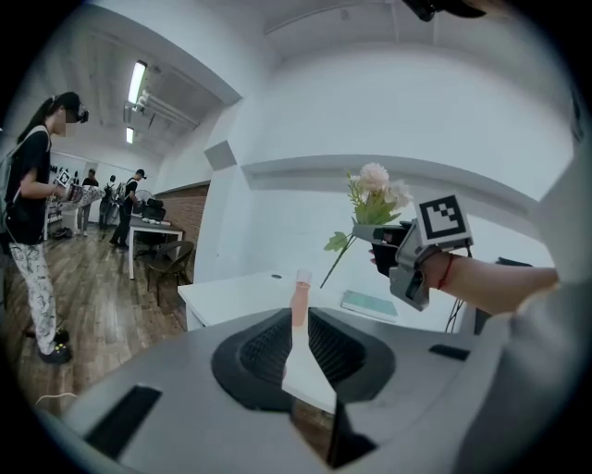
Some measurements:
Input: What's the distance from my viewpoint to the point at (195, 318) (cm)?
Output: 43 centimetres.
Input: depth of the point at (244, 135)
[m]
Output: 0.95 metres.
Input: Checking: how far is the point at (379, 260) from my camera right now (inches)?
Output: 9 inches.
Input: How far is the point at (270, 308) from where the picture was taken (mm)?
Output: 462 millimetres.
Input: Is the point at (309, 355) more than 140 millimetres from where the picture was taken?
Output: Yep.
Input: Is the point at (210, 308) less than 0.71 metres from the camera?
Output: Yep.
